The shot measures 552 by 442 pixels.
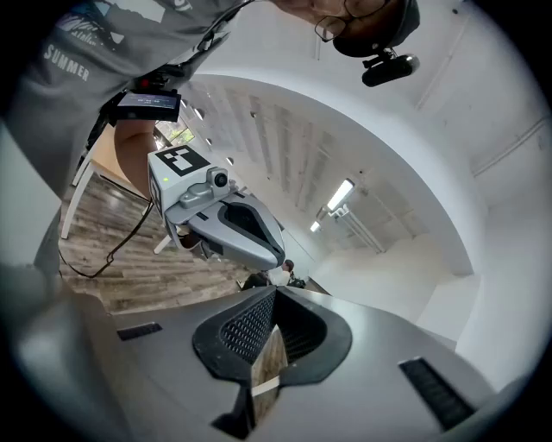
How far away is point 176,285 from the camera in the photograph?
126.0cm

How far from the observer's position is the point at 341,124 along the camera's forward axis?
74.7 centimetres

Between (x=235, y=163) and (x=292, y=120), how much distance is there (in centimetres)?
439.2

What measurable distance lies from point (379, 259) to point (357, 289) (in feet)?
2.46

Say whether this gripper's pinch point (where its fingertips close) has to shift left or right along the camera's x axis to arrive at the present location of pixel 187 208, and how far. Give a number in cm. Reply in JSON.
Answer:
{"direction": "left", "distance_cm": 9.8}

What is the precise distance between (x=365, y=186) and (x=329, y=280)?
2708 millimetres

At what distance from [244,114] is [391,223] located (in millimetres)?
4816

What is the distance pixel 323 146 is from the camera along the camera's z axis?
2466mm

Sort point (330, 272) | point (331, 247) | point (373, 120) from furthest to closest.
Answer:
point (331, 247) > point (330, 272) > point (373, 120)

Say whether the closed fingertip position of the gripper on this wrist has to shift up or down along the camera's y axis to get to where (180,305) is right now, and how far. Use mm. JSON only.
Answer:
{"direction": "down", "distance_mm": 844}

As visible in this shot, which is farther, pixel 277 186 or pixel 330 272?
pixel 277 186

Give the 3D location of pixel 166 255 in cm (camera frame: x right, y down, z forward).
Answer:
(-147.6, 44.4, 143.2)

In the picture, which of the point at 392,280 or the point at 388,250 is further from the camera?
the point at 388,250

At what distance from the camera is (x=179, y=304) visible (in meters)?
1.10

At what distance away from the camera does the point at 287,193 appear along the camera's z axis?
593.7 centimetres

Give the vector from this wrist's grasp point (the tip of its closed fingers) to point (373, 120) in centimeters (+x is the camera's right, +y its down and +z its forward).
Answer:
(63.9, -71.9, 49.4)

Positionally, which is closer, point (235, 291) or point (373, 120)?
point (373, 120)

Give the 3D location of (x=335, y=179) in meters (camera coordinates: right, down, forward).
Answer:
(1.443, -1.066, 2.930)

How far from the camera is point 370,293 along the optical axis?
5.274 feet

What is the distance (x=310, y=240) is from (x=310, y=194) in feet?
7.02

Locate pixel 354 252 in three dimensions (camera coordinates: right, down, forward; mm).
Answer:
(2334, 870, 3465)

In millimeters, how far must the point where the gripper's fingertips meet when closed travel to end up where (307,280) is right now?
5868

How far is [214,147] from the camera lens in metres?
6.13

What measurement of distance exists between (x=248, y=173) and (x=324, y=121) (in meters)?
5.77

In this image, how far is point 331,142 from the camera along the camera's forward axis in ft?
7.33

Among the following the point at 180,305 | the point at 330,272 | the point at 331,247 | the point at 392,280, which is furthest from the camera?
the point at 331,247

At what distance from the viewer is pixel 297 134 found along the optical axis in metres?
2.77
